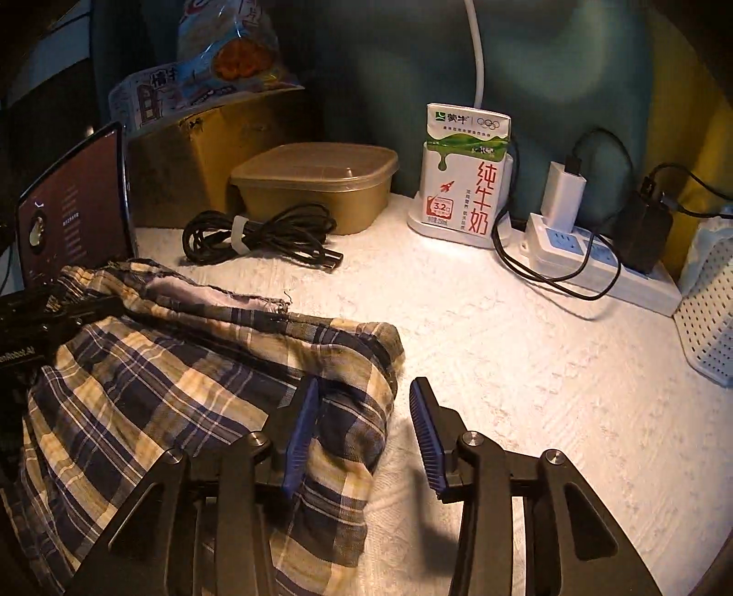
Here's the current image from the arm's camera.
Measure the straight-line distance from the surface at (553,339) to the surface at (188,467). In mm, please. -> 202 millimeters
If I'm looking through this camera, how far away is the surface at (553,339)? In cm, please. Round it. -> 16 centimeters
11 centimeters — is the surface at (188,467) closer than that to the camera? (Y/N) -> Y
